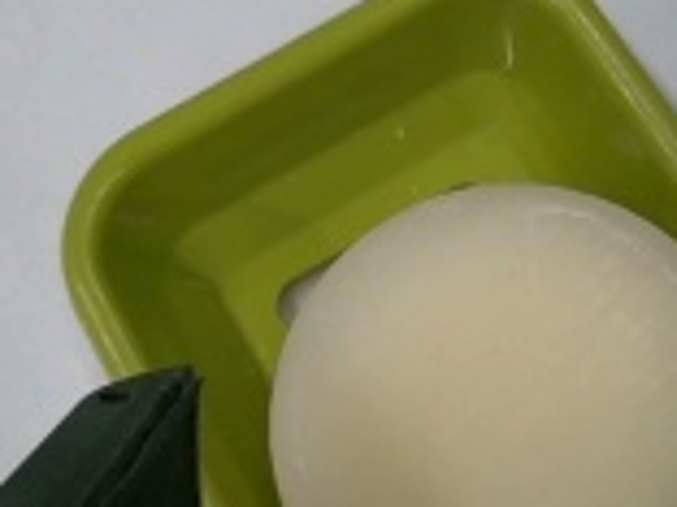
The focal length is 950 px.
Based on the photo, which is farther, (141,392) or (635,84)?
(635,84)

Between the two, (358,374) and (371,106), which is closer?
(358,374)

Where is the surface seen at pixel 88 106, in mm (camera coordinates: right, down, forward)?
(-50, -29, 200)

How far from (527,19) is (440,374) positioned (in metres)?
0.06

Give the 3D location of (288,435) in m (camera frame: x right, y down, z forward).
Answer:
(-0.007, 0.025, 0.128)

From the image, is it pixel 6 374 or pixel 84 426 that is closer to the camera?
pixel 84 426

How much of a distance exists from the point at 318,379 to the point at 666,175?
0.197 feet

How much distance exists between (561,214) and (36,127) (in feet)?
0.39

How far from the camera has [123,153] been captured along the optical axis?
0.15 meters

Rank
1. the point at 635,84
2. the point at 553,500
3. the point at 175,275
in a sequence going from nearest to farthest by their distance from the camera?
the point at 553,500
the point at 635,84
the point at 175,275

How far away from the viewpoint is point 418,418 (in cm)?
12.0

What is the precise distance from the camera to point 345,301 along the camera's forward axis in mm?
129

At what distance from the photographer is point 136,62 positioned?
202mm

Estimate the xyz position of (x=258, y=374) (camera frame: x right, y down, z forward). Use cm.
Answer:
(-1.4, 2.1, 16.2)

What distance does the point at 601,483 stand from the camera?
0.373 feet

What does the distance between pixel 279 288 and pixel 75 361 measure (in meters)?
0.04

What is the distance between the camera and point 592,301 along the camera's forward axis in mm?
121

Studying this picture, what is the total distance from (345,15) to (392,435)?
0.07 metres

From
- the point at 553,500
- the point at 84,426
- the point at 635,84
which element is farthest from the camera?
the point at 635,84

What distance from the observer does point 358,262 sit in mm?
132

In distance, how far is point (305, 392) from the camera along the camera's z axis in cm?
12.7

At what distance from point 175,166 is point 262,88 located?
0.02 meters

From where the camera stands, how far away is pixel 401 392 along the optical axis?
121 millimetres
